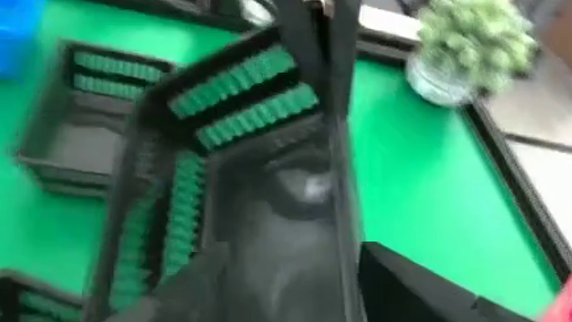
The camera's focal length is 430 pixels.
Tell me whether the surface at (369, 46) is closer to the camera than the surface at (522, 242). Answer yes or no.

No.

Which one is farther, camera-wise: the surface at (32, 280) or the surface at (548, 257)?

The surface at (548, 257).

the depth at the surface at (484, 235)? Give it in cm.

45.5cm.

From where this photo was taken, how far away is the surface at (107, 93)? Give it in cm.

41.1cm.

Looking at this photo, what's the depth of the surface at (0, 116)? Give it in cm.

35.9cm.

How far is the surface at (484, 235) to the surface at (0, 116)? Give it in cm.

47.8cm.

